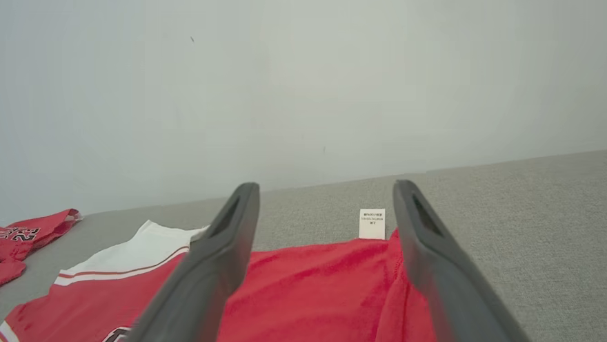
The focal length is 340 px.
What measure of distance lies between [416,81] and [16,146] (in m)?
0.895

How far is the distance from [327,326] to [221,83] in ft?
1.683

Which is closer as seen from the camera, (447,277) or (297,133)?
(447,277)

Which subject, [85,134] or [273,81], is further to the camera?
[85,134]

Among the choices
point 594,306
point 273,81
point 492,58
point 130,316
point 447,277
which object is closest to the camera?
point 447,277

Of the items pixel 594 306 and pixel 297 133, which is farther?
pixel 297 133

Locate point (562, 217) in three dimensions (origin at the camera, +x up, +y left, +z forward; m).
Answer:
(-0.045, -0.248, 0.297)

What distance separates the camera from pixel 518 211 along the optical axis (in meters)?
0.320

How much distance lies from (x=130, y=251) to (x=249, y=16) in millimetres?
411

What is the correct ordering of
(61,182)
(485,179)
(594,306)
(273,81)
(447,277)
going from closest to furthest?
(447,277) → (594,306) → (485,179) → (273,81) → (61,182)

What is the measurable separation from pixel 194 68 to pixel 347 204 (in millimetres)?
411

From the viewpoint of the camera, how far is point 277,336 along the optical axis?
0.845 feet

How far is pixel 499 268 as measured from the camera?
0.856ft

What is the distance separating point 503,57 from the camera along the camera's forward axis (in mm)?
517

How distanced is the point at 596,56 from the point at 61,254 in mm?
854

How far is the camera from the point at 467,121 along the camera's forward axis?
1.860 feet

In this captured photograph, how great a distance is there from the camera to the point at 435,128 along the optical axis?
58.5cm

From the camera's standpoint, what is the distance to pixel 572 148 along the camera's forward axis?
1.763 feet

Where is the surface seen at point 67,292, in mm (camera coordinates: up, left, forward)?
(-133, 257, 382)

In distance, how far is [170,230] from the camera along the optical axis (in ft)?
1.534

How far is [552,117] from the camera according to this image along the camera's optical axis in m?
0.529

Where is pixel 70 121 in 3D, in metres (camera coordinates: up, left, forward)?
(0.105, 0.494, 0.760)

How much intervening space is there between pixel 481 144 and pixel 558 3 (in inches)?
9.46
